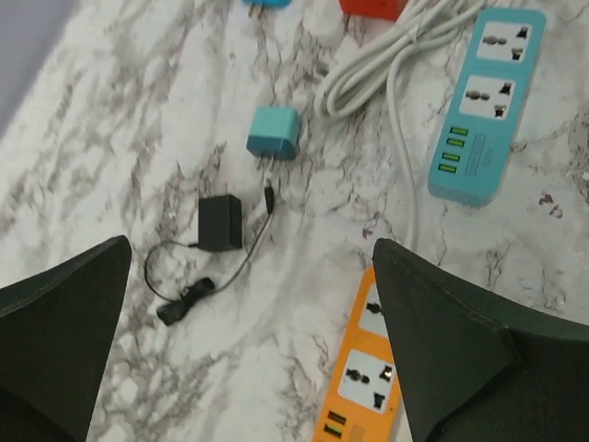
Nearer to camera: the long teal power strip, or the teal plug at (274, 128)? long teal power strip
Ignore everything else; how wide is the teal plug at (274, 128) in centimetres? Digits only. 4.5
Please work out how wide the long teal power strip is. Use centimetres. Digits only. 5.0
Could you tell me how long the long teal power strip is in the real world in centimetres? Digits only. 16.4
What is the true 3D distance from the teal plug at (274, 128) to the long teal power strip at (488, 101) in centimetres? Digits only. 17.7
